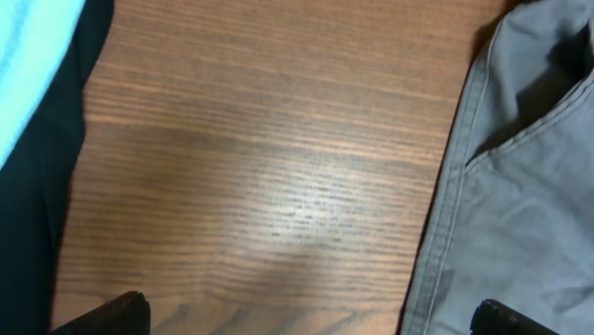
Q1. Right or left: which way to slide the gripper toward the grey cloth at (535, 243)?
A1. Right.

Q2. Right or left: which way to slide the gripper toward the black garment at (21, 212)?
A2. Left.

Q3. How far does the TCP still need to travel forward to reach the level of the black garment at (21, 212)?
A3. Approximately 61mm.

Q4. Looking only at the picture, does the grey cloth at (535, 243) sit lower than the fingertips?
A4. No.

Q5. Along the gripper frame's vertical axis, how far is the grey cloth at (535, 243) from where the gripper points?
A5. Down 59mm.

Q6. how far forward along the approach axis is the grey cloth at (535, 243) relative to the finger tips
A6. Approximately 117mm.

